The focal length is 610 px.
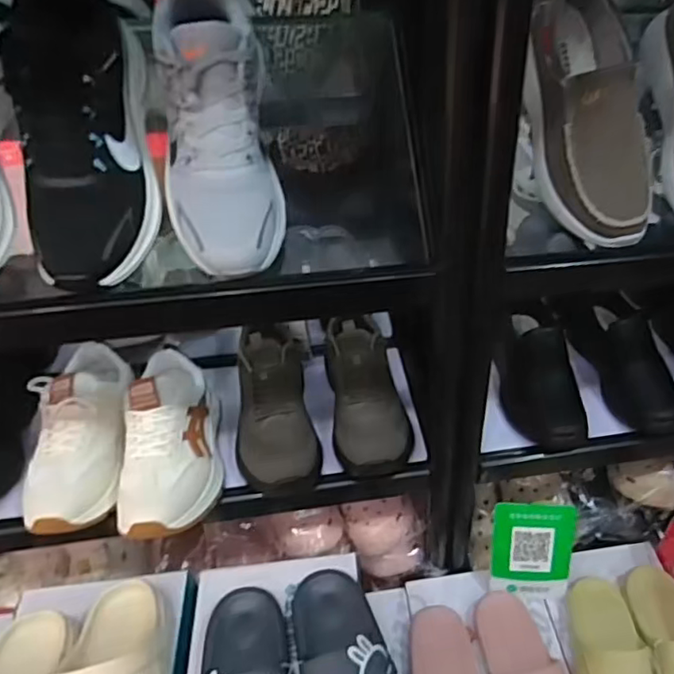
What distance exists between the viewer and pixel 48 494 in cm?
70.2

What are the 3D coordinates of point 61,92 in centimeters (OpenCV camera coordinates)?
(-21.6, -19.1, 55.7)

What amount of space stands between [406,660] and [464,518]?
0.684ft

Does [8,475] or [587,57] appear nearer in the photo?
[587,57]

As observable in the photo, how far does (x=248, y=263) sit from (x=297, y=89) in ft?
3.499

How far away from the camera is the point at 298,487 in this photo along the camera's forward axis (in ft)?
2.336

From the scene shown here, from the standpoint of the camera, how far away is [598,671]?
0.686 metres

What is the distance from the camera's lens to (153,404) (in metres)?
0.724

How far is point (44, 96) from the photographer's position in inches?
21.85

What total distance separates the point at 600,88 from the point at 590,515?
0.603 meters

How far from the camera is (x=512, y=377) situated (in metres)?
0.833

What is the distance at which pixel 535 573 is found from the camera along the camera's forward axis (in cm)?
81.7

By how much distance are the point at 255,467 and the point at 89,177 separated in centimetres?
34.4

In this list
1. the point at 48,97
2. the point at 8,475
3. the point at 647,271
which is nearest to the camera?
the point at 48,97

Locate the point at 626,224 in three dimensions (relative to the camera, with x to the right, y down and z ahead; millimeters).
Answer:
(287, -110, 584)

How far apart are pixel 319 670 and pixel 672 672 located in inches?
17.55

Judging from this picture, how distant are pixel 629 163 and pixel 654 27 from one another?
0.641ft

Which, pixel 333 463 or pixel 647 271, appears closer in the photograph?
pixel 333 463

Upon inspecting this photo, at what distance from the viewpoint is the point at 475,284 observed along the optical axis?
1.935ft

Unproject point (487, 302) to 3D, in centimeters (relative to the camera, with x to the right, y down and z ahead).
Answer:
(15.1, -3.3, 60.2)

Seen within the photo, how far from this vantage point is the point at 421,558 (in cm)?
86.5

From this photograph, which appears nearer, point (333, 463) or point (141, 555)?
point (333, 463)

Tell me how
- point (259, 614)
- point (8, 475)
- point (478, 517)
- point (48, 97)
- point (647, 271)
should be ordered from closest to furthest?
point (48, 97) < point (259, 614) < point (8, 475) < point (478, 517) < point (647, 271)
